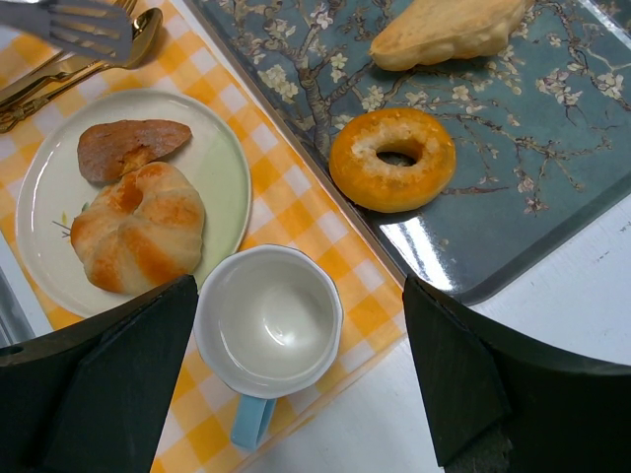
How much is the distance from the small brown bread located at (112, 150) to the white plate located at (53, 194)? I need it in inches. 3.2in
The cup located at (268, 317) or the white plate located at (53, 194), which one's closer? the cup
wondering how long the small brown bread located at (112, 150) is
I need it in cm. 9.3cm
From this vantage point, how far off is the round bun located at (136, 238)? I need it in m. 0.277m
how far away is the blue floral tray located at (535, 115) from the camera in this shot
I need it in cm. 33.1cm
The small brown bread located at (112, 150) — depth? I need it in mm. 317mm
